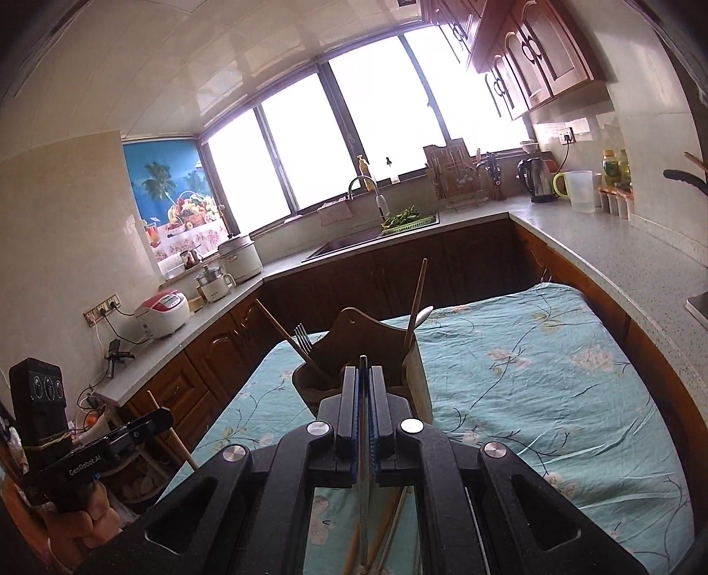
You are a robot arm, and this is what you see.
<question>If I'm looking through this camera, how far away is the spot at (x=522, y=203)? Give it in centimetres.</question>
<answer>114.3</answer>
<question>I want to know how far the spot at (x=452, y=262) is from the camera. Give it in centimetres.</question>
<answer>127.7</answer>
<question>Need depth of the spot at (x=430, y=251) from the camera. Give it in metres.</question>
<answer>1.281</answer>
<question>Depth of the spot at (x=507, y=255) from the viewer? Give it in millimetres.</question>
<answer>1174</answer>
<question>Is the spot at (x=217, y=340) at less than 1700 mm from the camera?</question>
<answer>yes</answer>
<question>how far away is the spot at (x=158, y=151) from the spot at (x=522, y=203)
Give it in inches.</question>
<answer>103.0</answer>
